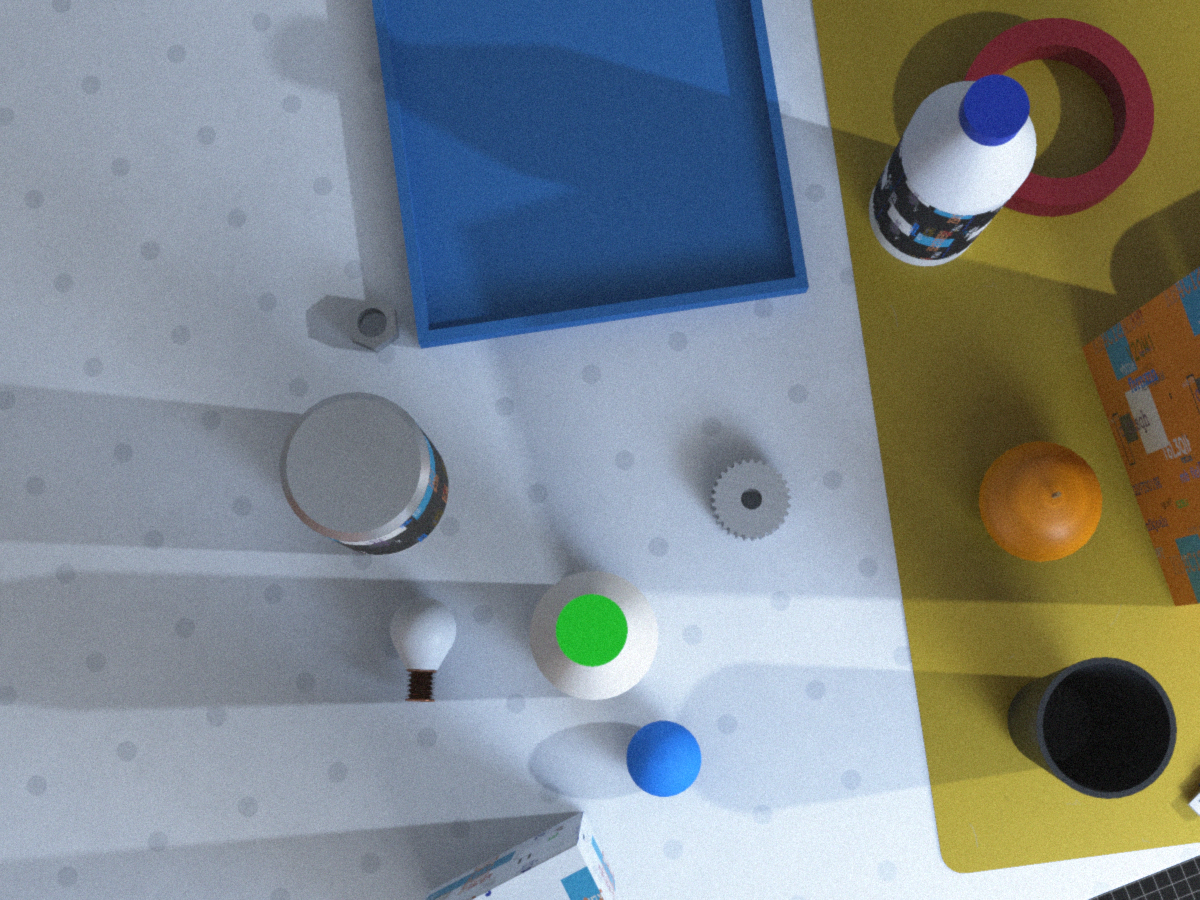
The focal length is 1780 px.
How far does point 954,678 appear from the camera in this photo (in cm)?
96.1

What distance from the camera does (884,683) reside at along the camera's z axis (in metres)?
0.96

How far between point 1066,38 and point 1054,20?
0.01 metres

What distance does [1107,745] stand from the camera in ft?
3.02

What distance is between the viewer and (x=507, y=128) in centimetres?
99.9

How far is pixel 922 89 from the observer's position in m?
1.00

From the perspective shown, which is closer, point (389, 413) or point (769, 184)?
point (389, 413)

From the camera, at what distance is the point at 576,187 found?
3.261 ft

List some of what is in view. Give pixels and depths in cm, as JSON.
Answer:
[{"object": "bulb", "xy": [422, 642], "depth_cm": 93.3}, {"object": "bottle", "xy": [953, 169], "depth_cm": 84.5}]

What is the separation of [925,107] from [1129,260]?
0.20 m

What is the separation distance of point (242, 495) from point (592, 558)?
0.642ft

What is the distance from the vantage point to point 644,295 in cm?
98.6

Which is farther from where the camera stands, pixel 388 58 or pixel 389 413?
pixel 388 58

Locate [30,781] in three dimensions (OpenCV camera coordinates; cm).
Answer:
(-30.7, 17.9, 95.8)

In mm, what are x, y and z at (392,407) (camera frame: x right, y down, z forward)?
(-102, -21, 872)

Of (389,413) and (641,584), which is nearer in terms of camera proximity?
(389,413)

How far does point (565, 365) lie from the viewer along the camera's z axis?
0.98 meters

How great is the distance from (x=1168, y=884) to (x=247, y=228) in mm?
1321
